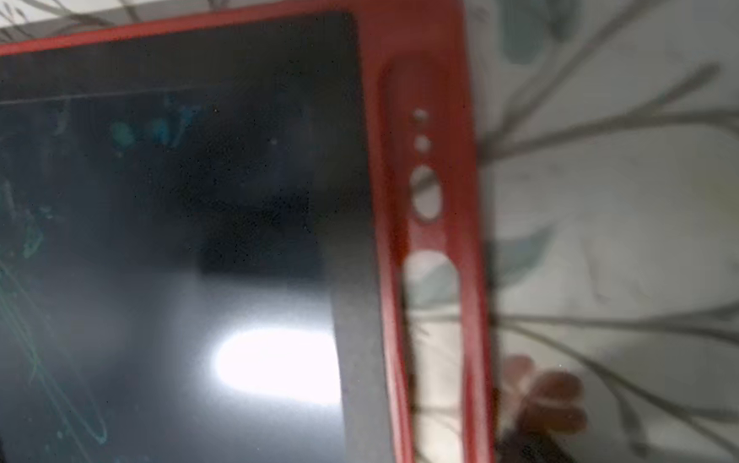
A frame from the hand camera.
Q1. Is the spot at (477,197) nearer than 20 cm to the camera or not?
A1. Yes.

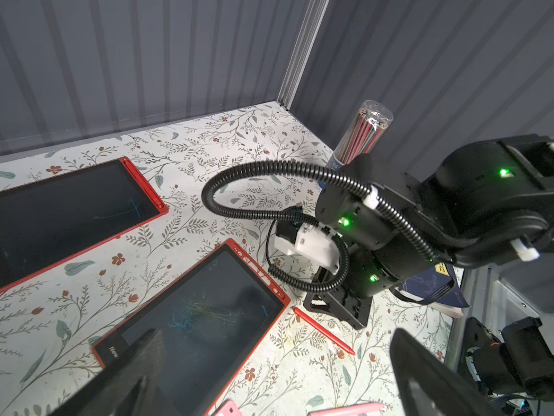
Q2. Is the spot at (209,379) nearer than 70 cm to the camera or not?
A2. Yes.

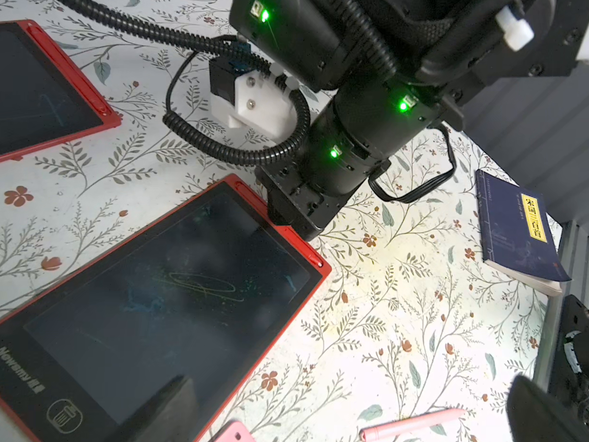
Q3. Is the spot at (532,32) nearer than 4 cm to the camera or not?
A3. No.

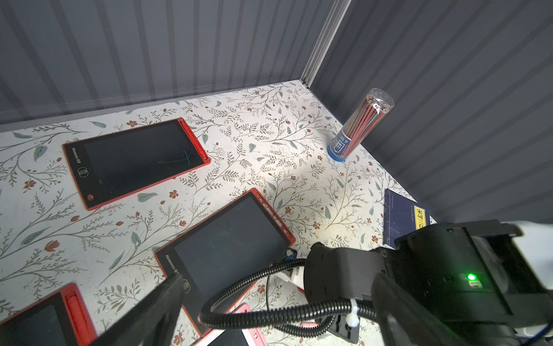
Q4. Is the spot at (207,58) nearer than 80 cm to the camera or not?
A4. Yes.

